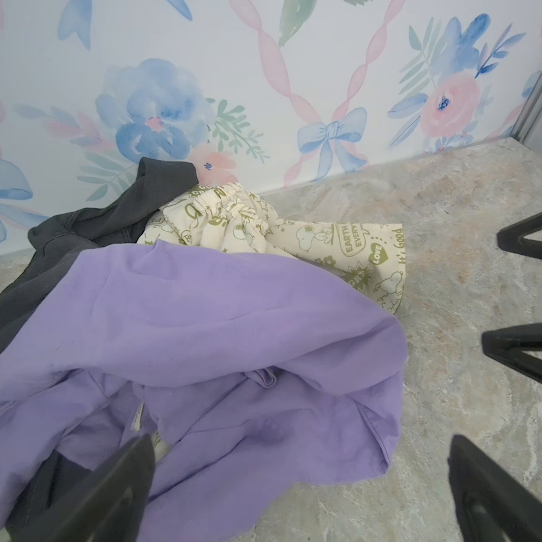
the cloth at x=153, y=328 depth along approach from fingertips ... 14.3 centimetres
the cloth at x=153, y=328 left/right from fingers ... 11.6 centimetres to the left
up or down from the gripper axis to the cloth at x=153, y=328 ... down
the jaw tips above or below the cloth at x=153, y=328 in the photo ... below
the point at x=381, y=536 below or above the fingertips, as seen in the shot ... below
